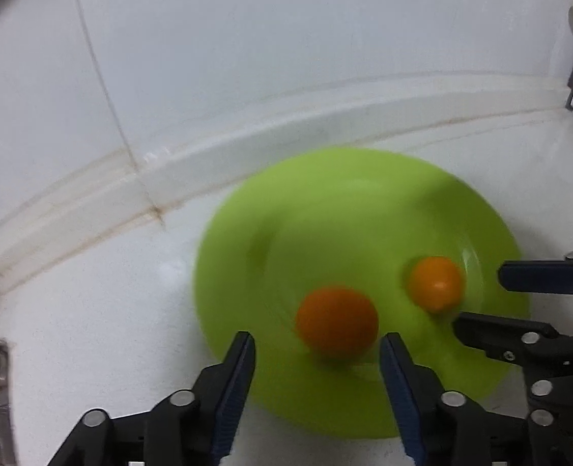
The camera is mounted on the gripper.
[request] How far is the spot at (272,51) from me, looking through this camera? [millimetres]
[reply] 219 millimetres
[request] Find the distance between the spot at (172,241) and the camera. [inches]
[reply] 9.4 inches
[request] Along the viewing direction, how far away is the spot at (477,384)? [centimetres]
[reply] 12.8 centimetres
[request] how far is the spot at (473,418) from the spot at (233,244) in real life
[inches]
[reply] 6.9 inches
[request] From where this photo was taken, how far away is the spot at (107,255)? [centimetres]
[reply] 23.8 centimetres
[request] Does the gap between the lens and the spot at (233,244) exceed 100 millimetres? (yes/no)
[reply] yes
